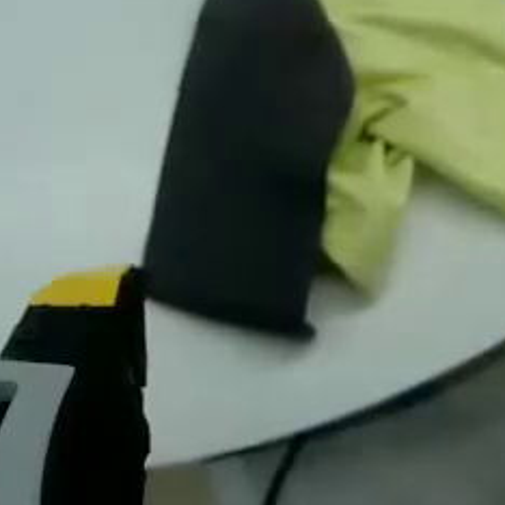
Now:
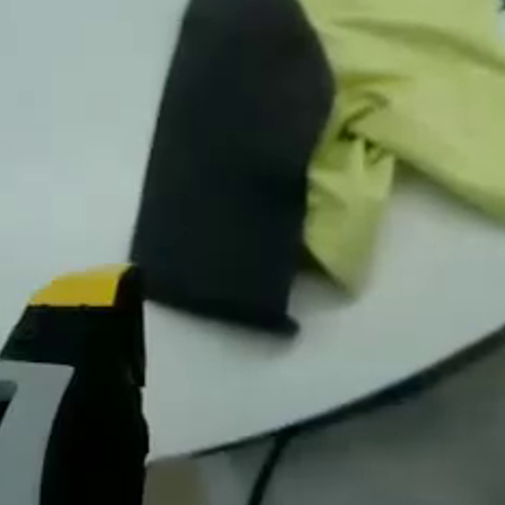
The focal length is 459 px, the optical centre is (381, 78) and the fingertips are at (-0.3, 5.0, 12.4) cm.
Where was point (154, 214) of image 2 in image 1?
[169, 216]
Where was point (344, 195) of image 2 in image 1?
[363, 198]
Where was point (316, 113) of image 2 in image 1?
[334, 114]
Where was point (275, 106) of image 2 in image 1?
[292, 105]
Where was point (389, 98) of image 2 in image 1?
[407, 97]
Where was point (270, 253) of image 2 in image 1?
[288, 257]
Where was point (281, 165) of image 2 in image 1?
[299, 163]
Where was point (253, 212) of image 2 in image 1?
[270, 214]
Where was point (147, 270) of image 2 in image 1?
[156, 272]
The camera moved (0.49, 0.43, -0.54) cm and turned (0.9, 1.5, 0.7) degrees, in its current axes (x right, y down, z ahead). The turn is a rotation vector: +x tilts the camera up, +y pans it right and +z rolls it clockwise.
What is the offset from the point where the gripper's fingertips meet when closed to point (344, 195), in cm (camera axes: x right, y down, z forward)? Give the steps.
Match in image 1: (363, 198)
Lens distortion: small
With the camera's turn undone = (363, 198) rotated by (-0.9, -1.5, -0.7) degrees = (352, 206)
Shift in y = 206 - 195 = 11 px
Pixels from centre = 206 - 78 = 128 px
Depth = (focal length * move down - pixels from centre * move ahead) / shift = (459 * 0.43 - 128 * (-0.54)) / 11 = (197.37 - (-69.12)) / 11 = 266.49 / 11 = 24.2 cm
Right of the camera = (x - centre x) * depth / focal length = (344 - 381) * 24.2 / 459 = -2.0 cm
Down from the camera = (y - centre y) * depth / focal length = (195 - 78) * 24.2 / 459 = 6.2 cm
Offset = (right, down, depth) - fingertips = (-2.0, 6.2, 24.2) - (-0.3, 5.0, 12.4) = (-1.7, 1.2, 11.8) cm
Would closing now pinch that exact spot? no
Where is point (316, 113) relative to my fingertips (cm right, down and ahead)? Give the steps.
Match in image 1: (334, 114)
Lens distortion: small
With the camera's turn undone = (334, 114) rotated by (-0.9, -1.5, -0.7) degrees = (322, 122)
Shift in y = 122 - 113 = 9 px, too small to triangulate
Depth by eye ≈ 27.4 cm
Right of the camera = (x - centre x) * depth / focal length = (316 - 381) * 27.4 / 459 = -3.9 cm
Down from the camera = (y - centre y) * depth / focal length = (113 - 78) * 27.4 / 459 = 2.1 cm
Offset = (right, down, depth) - fingertips = (-3.9, 2.1, 27.4) - (-0.3, 5.0, 12.4) = (-3.6, -2.9, 15.0) cm
Would closing now pinch that exact spot? no
